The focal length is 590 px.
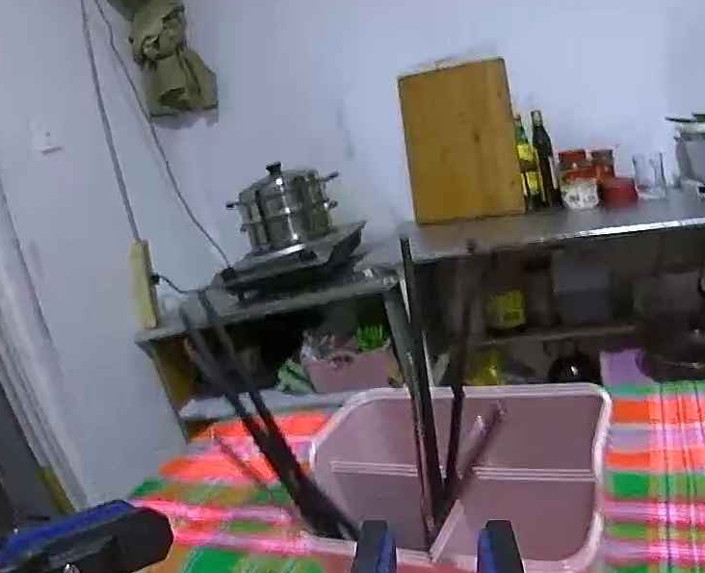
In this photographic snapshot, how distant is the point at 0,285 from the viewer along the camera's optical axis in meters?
1.230

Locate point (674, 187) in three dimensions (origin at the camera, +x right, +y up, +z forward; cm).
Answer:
(86.7, 30.5, 145.0)

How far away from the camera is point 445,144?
1605 millimetres

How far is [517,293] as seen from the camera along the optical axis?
5.129 ft

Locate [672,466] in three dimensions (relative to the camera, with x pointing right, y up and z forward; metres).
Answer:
(0.245, -0.133, 0.392)

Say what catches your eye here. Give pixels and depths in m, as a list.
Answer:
- steel counter (629, 222): 1.164 m

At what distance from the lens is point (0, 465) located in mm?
1935

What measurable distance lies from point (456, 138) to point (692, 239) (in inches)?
27.44

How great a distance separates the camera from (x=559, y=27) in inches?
57.43

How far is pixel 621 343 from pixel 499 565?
5.079 ft

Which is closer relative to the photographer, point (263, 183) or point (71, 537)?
point (71, 537)

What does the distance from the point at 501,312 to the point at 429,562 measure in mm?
1399

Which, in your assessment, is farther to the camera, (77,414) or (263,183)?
(263,183)

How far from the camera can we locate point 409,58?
161.4 cm

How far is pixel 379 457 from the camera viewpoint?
0.336 metres

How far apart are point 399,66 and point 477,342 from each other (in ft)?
2.697

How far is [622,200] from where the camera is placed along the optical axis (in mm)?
1404
